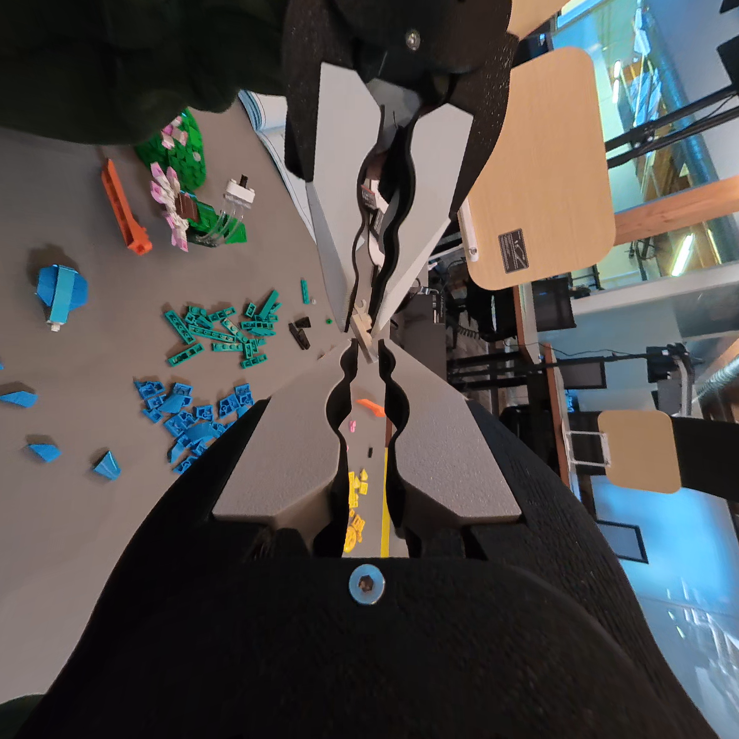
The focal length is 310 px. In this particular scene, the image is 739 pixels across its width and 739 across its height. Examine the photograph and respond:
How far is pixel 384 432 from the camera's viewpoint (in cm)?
54.4

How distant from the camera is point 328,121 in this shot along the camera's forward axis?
4.74 inches

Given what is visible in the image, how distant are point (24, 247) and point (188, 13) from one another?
7.06 inches

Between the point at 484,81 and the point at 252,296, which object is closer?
the point at 484,81

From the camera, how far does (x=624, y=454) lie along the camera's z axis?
1.321 meters

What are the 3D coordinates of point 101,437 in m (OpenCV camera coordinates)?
(-0.196, 0.050, 0.227)

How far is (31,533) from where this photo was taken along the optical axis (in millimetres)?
193

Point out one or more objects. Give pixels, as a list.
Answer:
- yellow tape strip [385,511]

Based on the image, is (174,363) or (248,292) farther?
(248,292)

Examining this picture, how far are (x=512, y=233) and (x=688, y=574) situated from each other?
3.731 meters

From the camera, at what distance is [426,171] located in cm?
13.2

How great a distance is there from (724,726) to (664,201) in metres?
3.894

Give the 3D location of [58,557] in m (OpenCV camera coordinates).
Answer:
(-0.202, 0.122, 0.201)

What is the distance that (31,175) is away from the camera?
21.4 cm

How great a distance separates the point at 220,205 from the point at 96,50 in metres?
0.180

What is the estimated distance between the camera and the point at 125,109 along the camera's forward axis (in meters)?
0.177

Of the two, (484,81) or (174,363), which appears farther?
(174,363)

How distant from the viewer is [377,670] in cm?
4.1
